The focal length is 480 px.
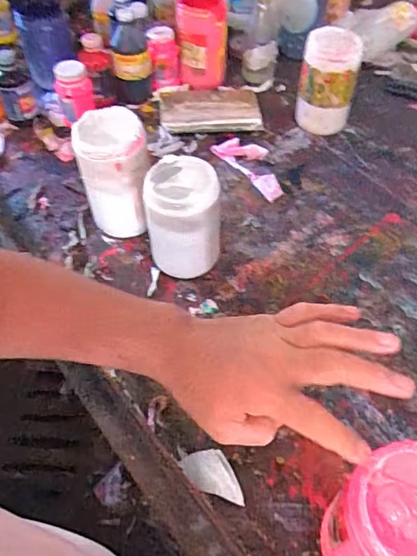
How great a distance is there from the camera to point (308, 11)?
3.025 feet

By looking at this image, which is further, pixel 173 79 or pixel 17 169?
pixel 173 79

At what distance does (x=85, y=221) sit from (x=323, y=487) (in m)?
0.493

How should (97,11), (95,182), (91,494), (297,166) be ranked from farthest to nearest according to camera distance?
1. (97,11)
2. (297,166)
3. (95,182)
4. (91,494)

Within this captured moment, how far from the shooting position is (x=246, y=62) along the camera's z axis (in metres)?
0.939

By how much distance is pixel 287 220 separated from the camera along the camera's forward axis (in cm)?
73.4

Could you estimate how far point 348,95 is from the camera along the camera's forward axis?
80.6 centimetres

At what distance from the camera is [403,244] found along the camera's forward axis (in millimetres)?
702

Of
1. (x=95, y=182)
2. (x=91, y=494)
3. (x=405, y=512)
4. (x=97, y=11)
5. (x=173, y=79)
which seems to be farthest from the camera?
(x=97, y=11)

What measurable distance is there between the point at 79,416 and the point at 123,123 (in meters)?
0.379

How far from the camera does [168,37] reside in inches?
35.07

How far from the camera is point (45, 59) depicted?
899mm

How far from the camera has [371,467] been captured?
0.365 metres

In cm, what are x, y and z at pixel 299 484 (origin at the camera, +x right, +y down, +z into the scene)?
(9.6, 21.4, 51.3)

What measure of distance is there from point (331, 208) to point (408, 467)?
0.461 m

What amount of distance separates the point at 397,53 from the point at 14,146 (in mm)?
821

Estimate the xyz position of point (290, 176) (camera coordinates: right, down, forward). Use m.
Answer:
(0.139, -0.173, 0.799)

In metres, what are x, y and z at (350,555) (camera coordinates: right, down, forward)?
(0.108, 0.209, 0.377)

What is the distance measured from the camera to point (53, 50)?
34.42 inches

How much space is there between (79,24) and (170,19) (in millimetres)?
362

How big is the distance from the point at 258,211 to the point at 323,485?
40.2 cm

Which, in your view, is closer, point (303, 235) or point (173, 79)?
point (303, 235)

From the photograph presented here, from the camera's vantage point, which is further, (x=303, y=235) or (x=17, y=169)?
(x=17, y=169)
